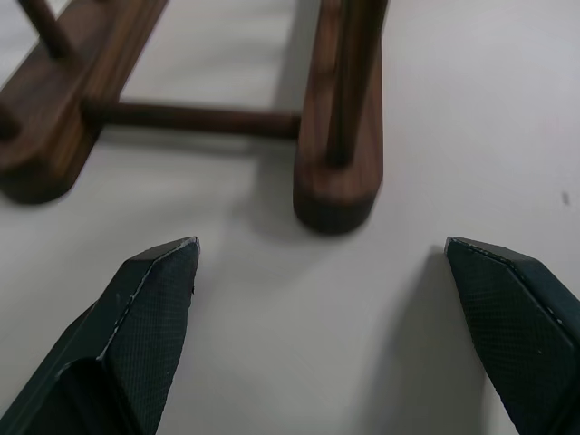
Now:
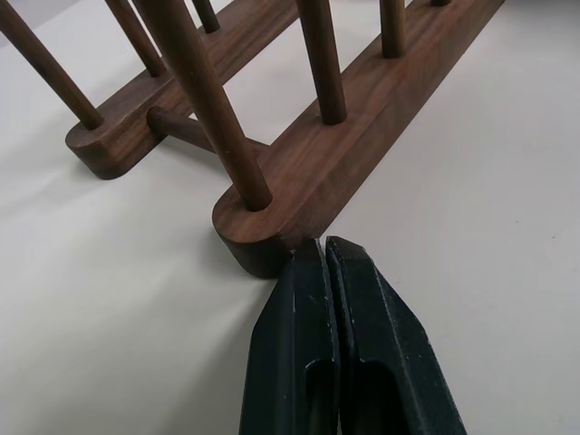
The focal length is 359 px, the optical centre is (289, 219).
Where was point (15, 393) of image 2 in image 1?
out of view
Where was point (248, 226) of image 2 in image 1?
moved
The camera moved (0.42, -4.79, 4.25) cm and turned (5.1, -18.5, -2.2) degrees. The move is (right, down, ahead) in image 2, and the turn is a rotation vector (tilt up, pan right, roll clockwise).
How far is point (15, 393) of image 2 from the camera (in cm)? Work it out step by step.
Match in image 1: out of view, so can't triangulate
Depth ≈ 9.5 cm
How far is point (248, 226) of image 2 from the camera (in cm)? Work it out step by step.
Match in image 1: it moved, so can't triangulate
Depth ≈ 9.1 cm
